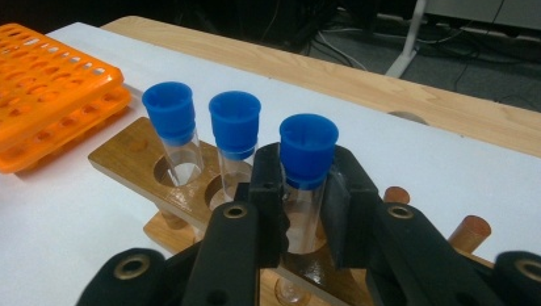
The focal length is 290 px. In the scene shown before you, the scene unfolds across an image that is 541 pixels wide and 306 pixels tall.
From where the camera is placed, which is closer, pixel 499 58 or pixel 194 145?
pixel 194 145

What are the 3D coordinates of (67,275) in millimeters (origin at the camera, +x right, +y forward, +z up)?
(-131, 183, -79)

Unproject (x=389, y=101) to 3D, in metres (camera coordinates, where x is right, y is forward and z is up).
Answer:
(0.133, 0.318, 0.057)

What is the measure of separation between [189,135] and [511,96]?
1.62 meters

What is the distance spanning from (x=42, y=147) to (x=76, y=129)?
3.0 centimetres

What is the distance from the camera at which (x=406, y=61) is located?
1452 millimetres

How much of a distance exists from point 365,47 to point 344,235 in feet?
5.92

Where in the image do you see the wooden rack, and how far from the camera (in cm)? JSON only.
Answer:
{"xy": [129, 154], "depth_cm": 13.4}

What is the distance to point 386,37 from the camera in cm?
174.7

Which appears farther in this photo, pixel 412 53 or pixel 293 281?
pixel 412 53

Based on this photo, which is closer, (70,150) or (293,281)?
(293,281)

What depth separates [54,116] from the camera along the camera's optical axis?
0.23 meters

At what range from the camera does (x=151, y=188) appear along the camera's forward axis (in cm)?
12.0

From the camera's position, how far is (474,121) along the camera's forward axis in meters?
0.29

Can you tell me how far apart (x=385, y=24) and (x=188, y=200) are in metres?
2.11

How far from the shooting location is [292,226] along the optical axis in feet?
0.28

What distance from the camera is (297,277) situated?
79 millimetres

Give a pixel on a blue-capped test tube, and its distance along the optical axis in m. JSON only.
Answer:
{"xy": [305, 176], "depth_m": 0.075}

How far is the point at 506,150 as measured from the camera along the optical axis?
0.760 feet
